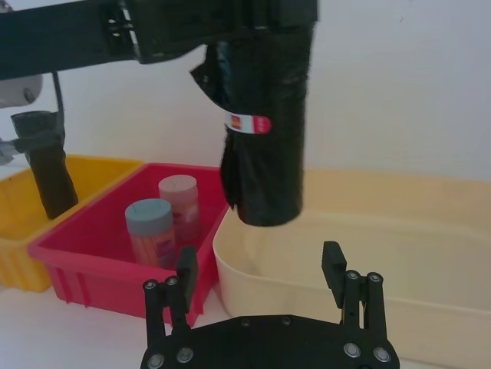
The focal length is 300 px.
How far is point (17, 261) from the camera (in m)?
0.322
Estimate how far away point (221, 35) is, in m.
0.134
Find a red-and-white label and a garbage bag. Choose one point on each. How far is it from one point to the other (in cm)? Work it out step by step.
Red-and-white label: pixel (253, 124), depth: about 17.0 cm
Garbage bag: pixel (255, 76), depth: about 15.3 cm
Gap in the image plane: about 2.1 cm
Depth gap = 17.0 - 15.3 = 1.7 cm
Distance = sqrt(gap in the image plane^2 + depth gap^2) = sqrt(2.1^2 + 1.7^2) = 2.7 cm
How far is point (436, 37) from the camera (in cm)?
39.5
